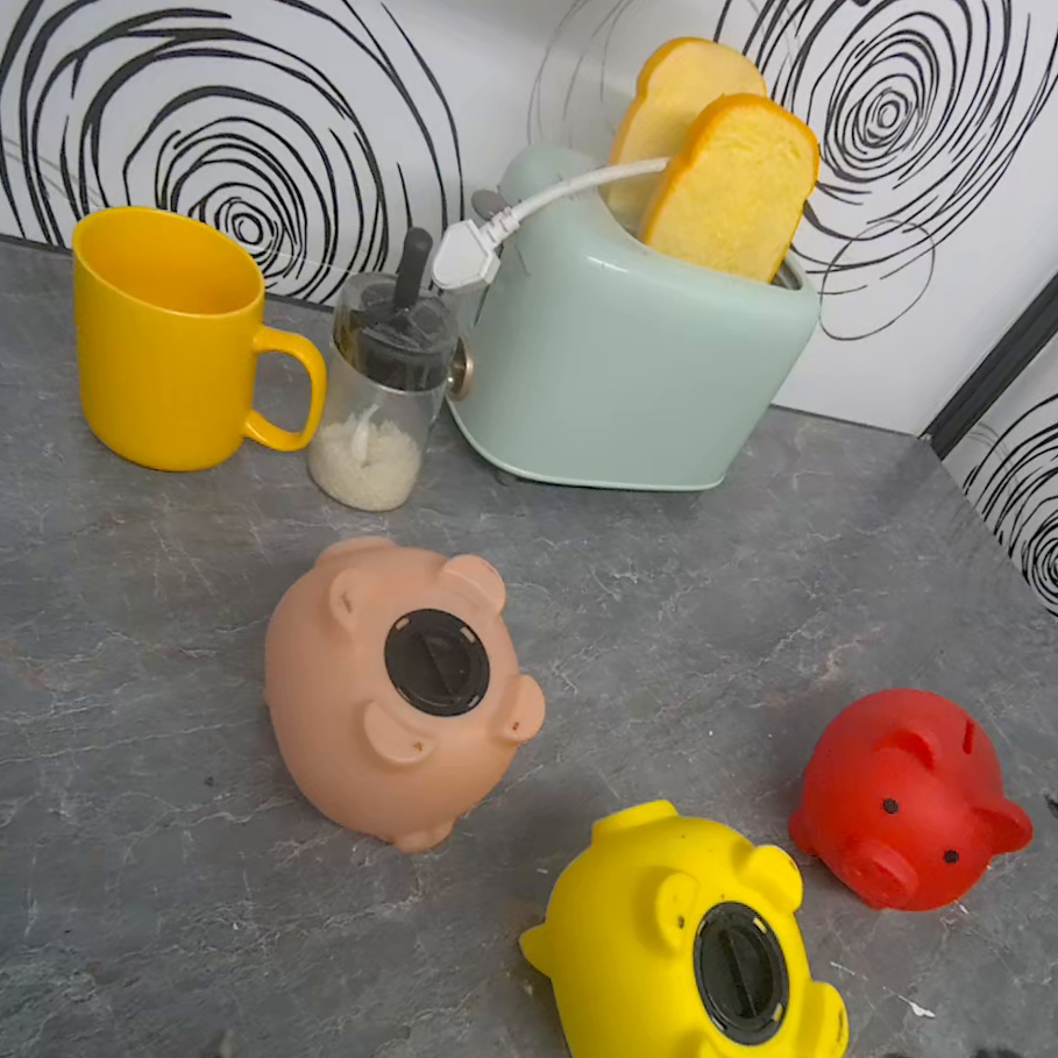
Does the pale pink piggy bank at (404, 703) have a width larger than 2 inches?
yes

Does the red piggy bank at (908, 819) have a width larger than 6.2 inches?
no

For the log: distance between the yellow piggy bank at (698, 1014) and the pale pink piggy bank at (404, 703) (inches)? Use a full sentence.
The pale pink piggy bank at (404, 703) lies at a distance from the yellow piggy bank at (698, 1014) of about 5.8 inches.

